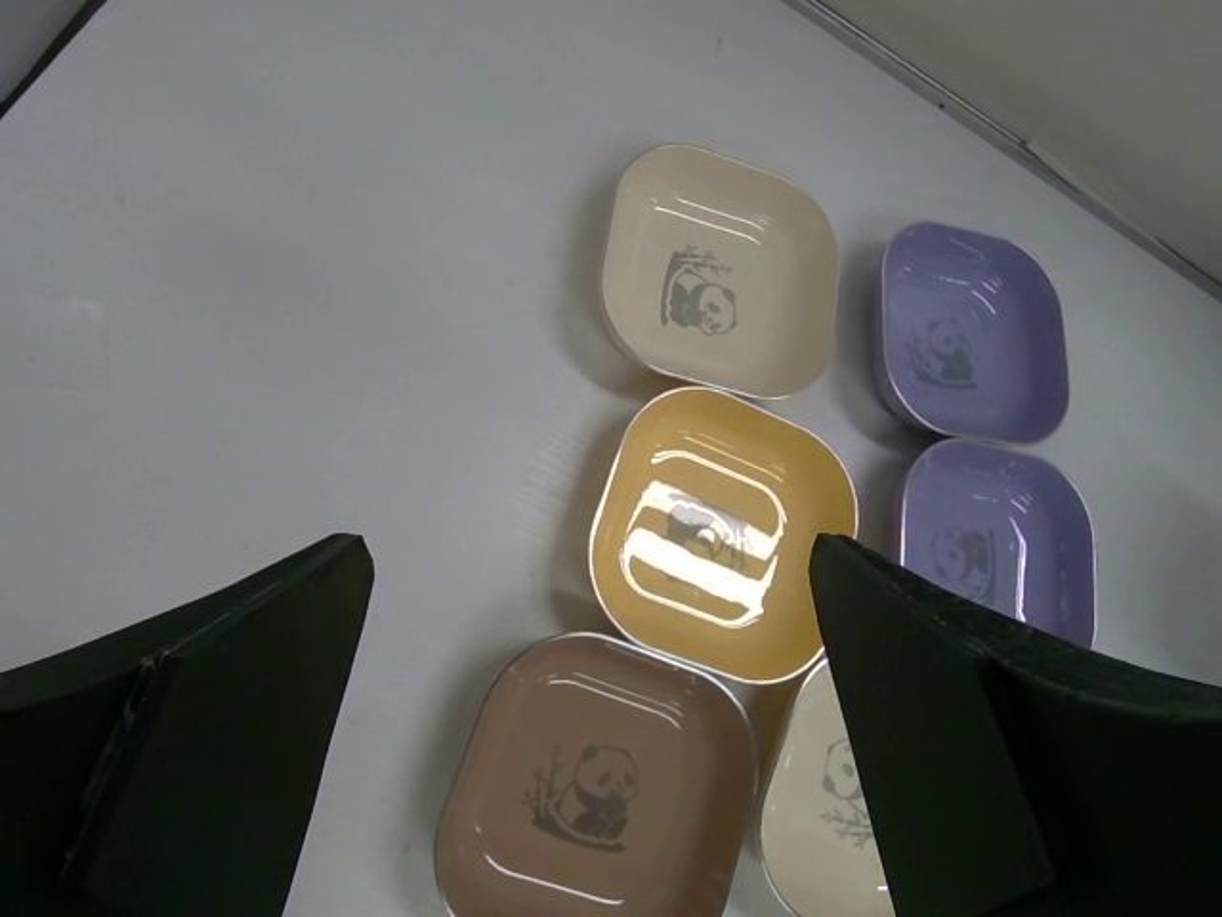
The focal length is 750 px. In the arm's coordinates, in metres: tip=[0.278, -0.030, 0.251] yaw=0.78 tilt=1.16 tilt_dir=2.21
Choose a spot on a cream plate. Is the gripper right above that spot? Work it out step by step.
Cream plate: at (816, 831)
Going straight down, the gripper lands at: (460, 615)
Error right in the image: about 0.197 m
Error up in the image: about -0.115 m
Image right, in the arm's axes = (cos(yaw), sin(yaw)) = (cos(0.78), sin(0.78)) = (0.711, 0.703)
Image up, in the arm's axes = (-sin(yaw), cos(yaw)) = (-0.703, 0.711)
Move = error right * image right + error up * image up = 0.197 * (0.711, 0.703) + (-0.115) * (-0.703, 0.711) = (0.221, 0.057) m
New position = tip + move = (0.278, -0.030) + (0.221, 0.057) = (0.499, 0.027) m
Length of the move = sqrt(0.221^2 + 0.057^2) = 0.228 m
Lined up (within 0.02 m)? 0.228 >= 0.02, so no
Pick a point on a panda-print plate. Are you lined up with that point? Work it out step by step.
Panda-print plate: at (604, 791)
Going straight down, the gripper lands at: (460, 615)
Error right in the image: about 0.075 m
Error up in the image: about -0.087 m
Image right, in the arm's axes = (cos(yaw), sin(yaw)) = (cos(0.78), sin(0.78)) = (0.711, 0.703)
Image up, in the arm's axes = (-sin(yaw), cos(yaw)) = (-0.703, 0.711)
Move = error right * image right + error up * image up = 0.075 * (0.711, 0.703) + (-0.087) * (-0.703, 0.711) = (0.114, -0.009) m
New position = tip + move = (0.278, -0.030) + (0.114, -0.009) = (0.392, -0.039) m
Length of the move = sqrt(0.114^2 + (-0.009)^2) = 0.114 m
Lined up (within 0.02 m)? 0.114 >= 0.02, so no
